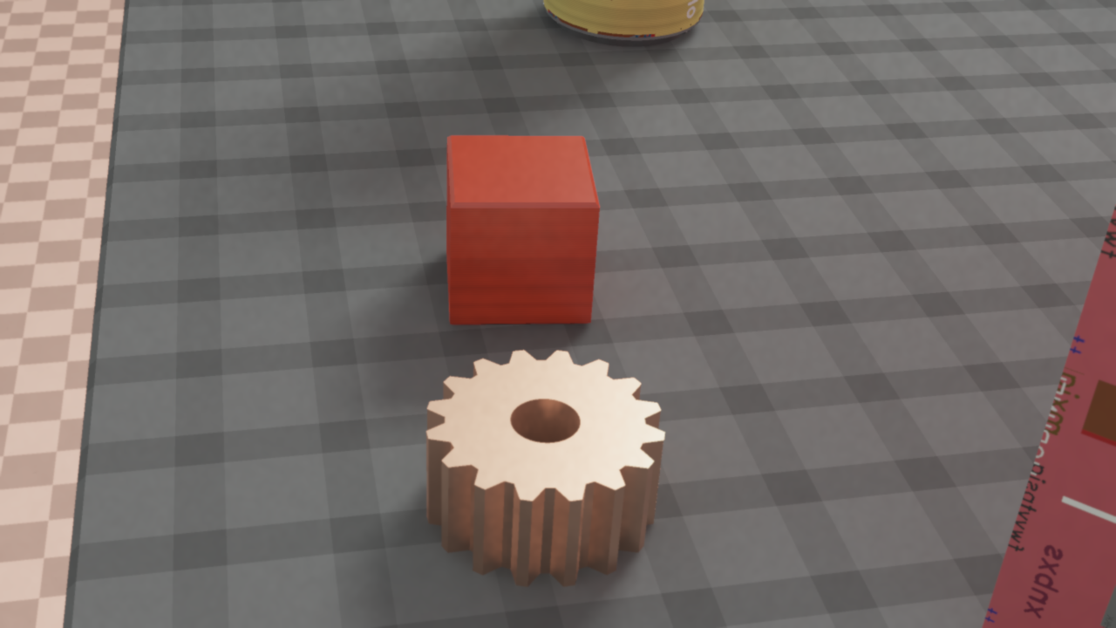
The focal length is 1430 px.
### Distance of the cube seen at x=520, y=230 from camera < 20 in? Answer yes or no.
Yes.

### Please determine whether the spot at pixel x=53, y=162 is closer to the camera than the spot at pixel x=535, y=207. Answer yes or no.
No.

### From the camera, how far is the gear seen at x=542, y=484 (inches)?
10.0

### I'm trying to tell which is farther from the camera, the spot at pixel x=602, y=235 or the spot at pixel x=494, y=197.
spot at pixel x=602, y=235

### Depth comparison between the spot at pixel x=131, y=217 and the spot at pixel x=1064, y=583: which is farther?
spot at pixel x=131, y=217

